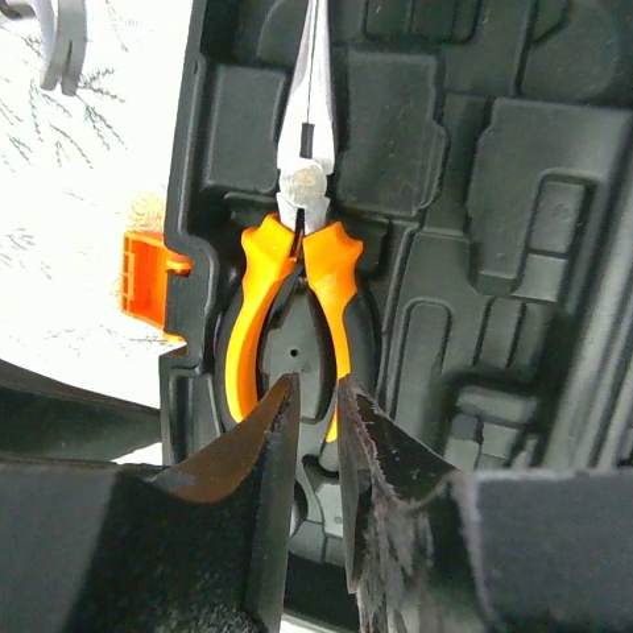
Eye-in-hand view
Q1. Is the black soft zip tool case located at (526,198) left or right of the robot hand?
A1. right

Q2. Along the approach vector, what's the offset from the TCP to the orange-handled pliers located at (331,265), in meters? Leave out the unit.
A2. 0.041

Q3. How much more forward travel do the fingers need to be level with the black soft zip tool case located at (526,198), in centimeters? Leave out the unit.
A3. 4.7

